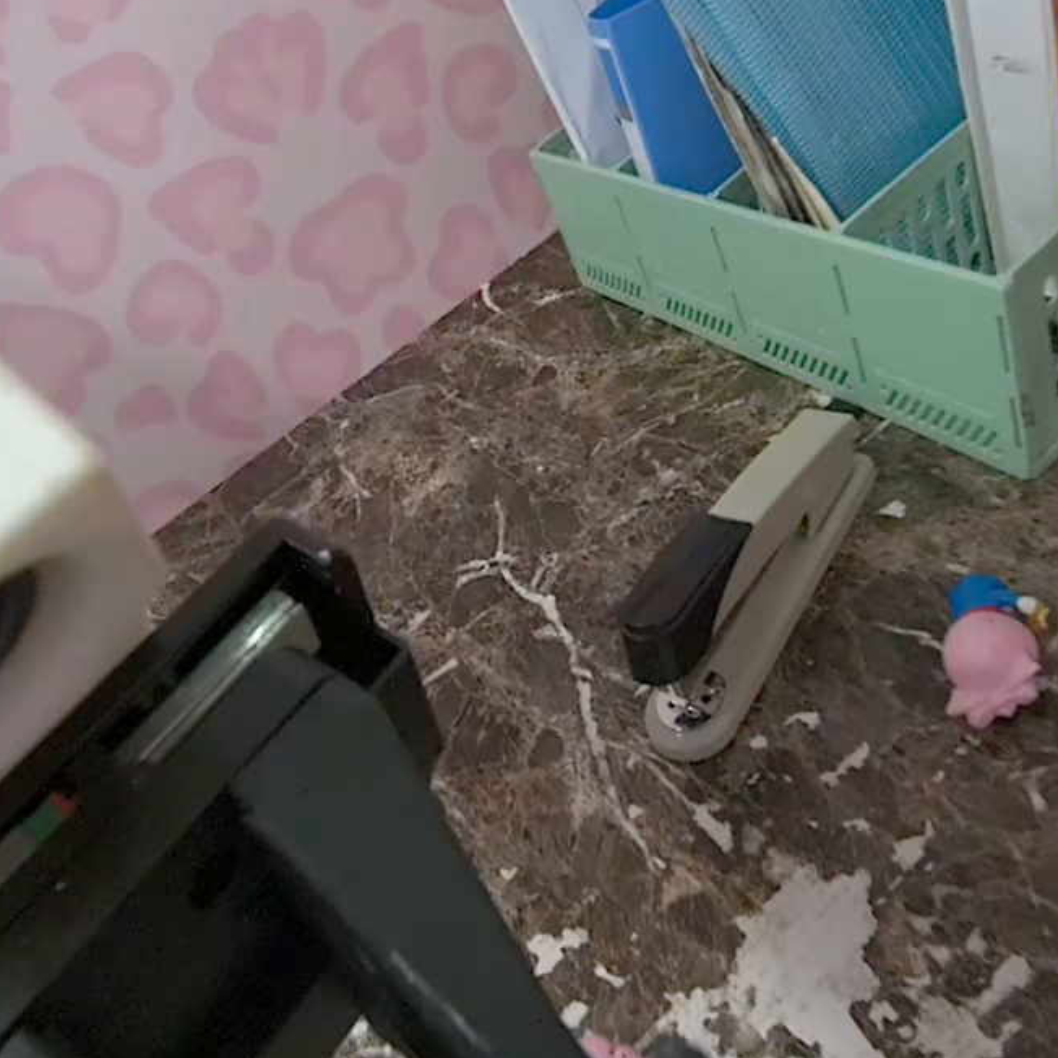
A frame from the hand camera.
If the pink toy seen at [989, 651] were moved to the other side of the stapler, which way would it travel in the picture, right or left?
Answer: left
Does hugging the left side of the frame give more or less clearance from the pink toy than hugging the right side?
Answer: more
